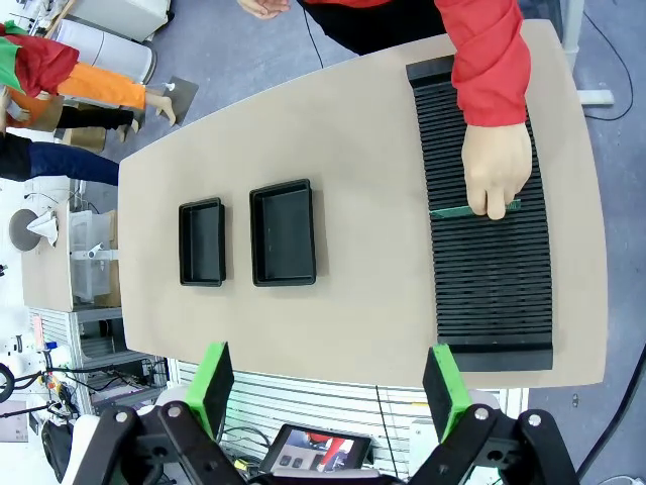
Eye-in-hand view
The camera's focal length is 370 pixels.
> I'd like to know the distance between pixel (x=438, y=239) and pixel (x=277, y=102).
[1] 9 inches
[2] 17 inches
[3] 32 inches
2
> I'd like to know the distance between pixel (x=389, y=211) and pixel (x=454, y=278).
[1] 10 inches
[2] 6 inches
2
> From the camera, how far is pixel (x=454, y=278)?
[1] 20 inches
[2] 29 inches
1
